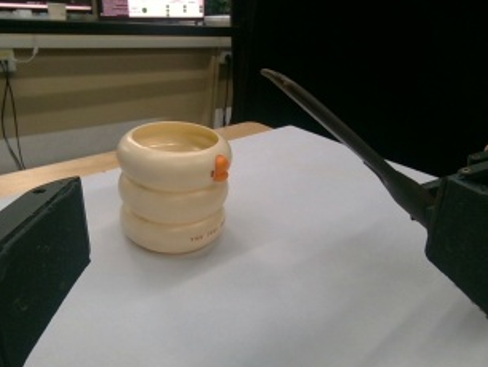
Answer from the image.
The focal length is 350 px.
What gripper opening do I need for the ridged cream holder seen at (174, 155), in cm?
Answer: 9.7 centimetres
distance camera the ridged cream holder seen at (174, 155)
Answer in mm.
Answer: 277 millimetres
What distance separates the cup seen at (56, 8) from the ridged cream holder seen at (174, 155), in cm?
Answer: 154.5 centimetres
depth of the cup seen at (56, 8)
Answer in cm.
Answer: 147.0 centimetres
